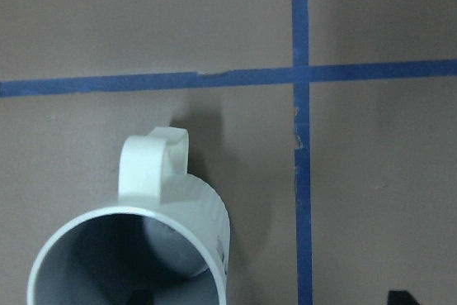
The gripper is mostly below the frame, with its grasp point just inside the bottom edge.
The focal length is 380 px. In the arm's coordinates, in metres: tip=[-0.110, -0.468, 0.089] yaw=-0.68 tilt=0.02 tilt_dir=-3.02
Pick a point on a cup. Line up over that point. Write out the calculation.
Cup: pixel (159, 240)
Where the gripper would land: (259, 232)
Offset right in the image: about -0.065 m
Offset up in the image: about -0.004 m
Image right, in the arm's axes = (cos(yaw), sin(yaw)) = (cos(-0.68), sin(-0.68)) = (0.778, -0.629)
Image up, in the arm's axes = (-sin(yaw), cos(yaw)) = (0.629, 0.778)
Move = offset right * image right + offset up * image up = -0.065 * (0.778, -0.629) + (-0.004) * (0.629, 0.778) = (-0.053, 0.038) m
Target = tip + move = (-0.110, -0.468) + (-0.053, 0.038) = (-0.163, -0.430) m
Distance to move = sqrt((-0.053)^2 + 0.038^2) = 0.065 m
Lined up already (within 0.02 m)? 0.065 >= 0.02, so no
